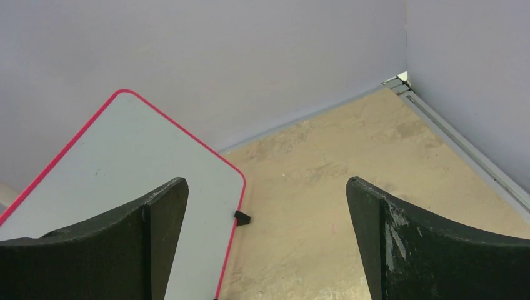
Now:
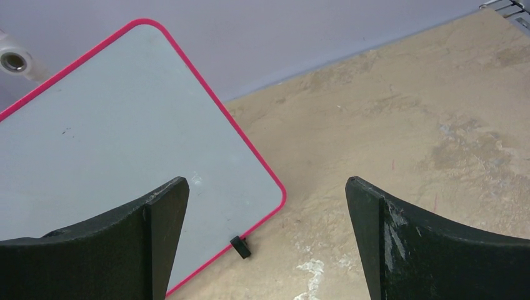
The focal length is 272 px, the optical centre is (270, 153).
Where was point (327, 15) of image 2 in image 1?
[265, 94]
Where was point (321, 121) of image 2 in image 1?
[270, 190]
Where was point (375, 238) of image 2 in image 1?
on the gripper
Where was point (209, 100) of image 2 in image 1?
hidden
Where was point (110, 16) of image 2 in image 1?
[53, 101]
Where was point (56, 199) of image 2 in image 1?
out of view
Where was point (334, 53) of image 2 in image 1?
[273, 122]
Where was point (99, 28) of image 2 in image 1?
[40, 112]
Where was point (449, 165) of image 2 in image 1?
hidden
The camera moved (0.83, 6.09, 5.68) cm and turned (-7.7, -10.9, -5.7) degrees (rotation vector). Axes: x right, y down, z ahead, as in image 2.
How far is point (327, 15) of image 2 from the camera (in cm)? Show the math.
Match in image 1: (265, 94)
Lens distortion: small
Corrected for the turn = (265, 94) rotated by (7.7, 10.9, 5.7) degrees = (326, 55)
Shift in y = 55 - 15 = 40 px
Pixels from centre = 55 - 153 = -98 px
Depth = (focal length · move down - pixels from centre · move ahead) / shift = (272 · 6.09 - (-98) · 5.68) / 40 = (1656.48 - (-556.64)) / 40 = 2213.12 / 40 = 55.3 cm
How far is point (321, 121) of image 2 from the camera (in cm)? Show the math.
Match in image 1: (270, 190)
Lens distortion: small
Corrected for the turn = (270, 190) rotated by (7.7, 10.9, 5.7) degrees = (320, 156)
Shift in y = 156 - 121 = 35 px
Pixels from centre = 156 - 153 = 3 px
Depth = (focal length · move down - pixels from centre · move ahead) / shift = (272 · 6.09 - 3 · 5.68) / 35 = (1656.48 - 17.04) / 35 = 1639.44 / 35 = 46.8 cm
